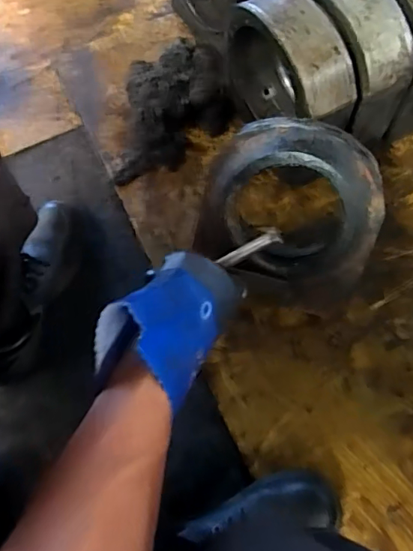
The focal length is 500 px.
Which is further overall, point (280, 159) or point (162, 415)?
point (280, 159)

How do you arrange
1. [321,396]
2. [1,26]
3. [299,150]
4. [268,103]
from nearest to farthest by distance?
[299,150]
[321,396]
[268,103]
[1,26]

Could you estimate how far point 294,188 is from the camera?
0.815m

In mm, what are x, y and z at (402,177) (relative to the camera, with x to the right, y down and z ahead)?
(330, -166, 824)

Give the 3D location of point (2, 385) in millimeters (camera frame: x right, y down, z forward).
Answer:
(-294, 156, 740)

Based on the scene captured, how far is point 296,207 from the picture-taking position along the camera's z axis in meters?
0.808

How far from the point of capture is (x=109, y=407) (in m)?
0.342

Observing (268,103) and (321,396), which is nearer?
(321,396)

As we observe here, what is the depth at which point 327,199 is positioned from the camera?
0.805m

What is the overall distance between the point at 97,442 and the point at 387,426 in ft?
1.628

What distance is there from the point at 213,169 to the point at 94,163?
0.308 meters

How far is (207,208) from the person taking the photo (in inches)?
25.04

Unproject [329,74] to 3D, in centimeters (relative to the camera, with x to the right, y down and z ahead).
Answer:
(16.3, -26.7, 63.8)

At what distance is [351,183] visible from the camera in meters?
0.578

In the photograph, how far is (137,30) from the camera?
0.957 m

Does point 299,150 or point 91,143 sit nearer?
point 299,150

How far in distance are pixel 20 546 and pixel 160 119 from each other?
678 mm

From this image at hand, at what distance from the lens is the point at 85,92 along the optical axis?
90.8cm

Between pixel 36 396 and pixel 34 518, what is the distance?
466mm

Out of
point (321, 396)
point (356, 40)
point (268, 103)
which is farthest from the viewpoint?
point (268, 103)

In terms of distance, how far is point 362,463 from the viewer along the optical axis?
0.680 metres

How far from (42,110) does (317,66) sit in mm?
524

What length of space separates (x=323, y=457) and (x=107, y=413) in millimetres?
437
